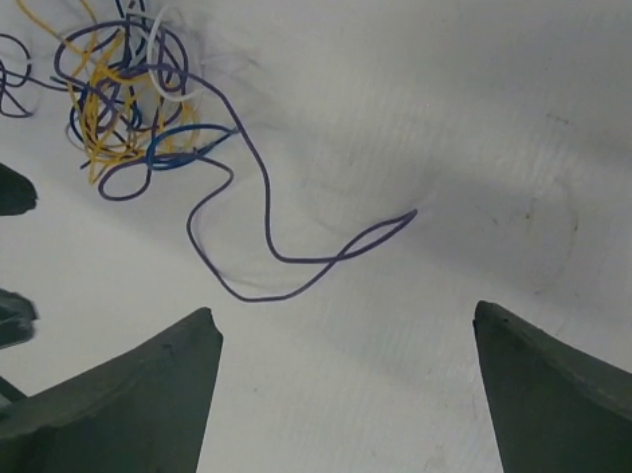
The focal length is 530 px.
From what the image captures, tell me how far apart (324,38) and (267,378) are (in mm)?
161

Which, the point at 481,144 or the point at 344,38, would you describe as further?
the point at 344,38

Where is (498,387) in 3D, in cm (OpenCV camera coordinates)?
(4.5, 3.8, 12.6)

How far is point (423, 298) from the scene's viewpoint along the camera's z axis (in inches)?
8.50

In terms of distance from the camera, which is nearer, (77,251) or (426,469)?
(426,469)

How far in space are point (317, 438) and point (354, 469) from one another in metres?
0.023

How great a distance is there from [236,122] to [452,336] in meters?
0.138

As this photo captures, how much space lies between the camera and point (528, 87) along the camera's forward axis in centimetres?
18.7

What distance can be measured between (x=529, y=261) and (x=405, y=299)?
0.174 ft

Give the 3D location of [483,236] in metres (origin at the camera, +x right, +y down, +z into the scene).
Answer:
(0.066, 0.000, 0.201)

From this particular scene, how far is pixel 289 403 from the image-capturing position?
0.837 feet

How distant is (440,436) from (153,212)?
18.2cm

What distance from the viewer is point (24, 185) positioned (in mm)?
207

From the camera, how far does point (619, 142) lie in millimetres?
175

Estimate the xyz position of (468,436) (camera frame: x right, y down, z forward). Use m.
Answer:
(0.064, 0.084, 0.213)

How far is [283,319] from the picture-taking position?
0.251 meters

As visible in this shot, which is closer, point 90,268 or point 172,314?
point 172,314

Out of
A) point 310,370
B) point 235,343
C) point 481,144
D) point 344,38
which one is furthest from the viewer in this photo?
point 235,343

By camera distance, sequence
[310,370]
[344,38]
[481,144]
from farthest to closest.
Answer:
1. [310,370]
2. [344,38]
3. [481,144]

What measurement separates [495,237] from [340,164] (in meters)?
0.073

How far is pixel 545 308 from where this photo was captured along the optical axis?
193 millimetres

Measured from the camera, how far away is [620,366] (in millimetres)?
182

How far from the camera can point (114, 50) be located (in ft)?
0.925
